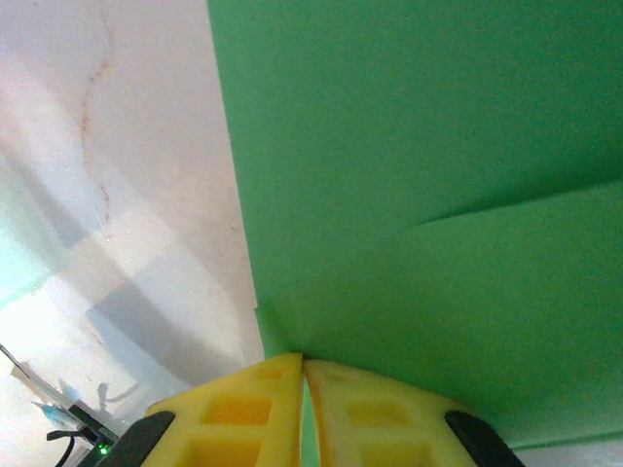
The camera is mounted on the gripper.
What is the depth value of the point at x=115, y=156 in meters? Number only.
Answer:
0.082
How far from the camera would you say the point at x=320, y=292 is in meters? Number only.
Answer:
0.073
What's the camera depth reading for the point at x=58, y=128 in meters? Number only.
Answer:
0.089
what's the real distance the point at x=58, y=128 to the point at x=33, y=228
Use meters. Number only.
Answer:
0.077
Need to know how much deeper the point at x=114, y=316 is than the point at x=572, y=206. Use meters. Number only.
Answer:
0.111
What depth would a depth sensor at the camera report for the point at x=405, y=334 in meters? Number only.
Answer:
0.068
